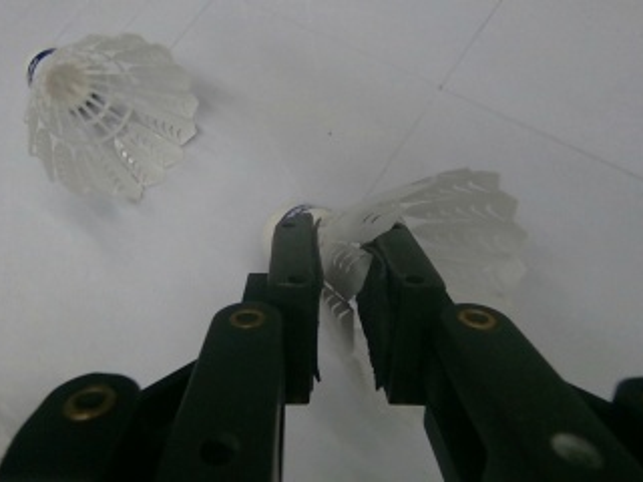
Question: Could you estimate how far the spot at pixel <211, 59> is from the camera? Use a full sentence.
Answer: The scene depth at the spot at pixel <211, 59> is 7.8 inches.

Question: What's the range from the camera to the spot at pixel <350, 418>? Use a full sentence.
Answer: The spot at pixel <350, 418> lies at roughly 5.8 inches from the camera.

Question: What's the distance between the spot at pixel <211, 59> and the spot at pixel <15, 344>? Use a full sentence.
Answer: The actual distance between the spot at pixel <211, 59> and the spot at pixel <15, 344> is close to 5.8 inches.

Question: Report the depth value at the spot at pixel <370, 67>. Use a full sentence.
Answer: The spot at pixel <370, 67> is at a depth of 7.4 inches.

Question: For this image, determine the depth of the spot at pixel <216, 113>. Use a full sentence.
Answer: The camera is separated from the spot at pixel <216, 113> by 7.5 inches.

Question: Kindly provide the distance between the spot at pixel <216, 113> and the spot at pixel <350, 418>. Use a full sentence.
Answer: Going straight from the spot at pixel <216, 113> to the spot at pixel <350, 418> covers 5.3 inches.

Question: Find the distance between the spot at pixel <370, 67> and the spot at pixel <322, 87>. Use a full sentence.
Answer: The distance from the spot at pixel <370, 67> to the spot at pixel <322, 87> is 0.9 inches.

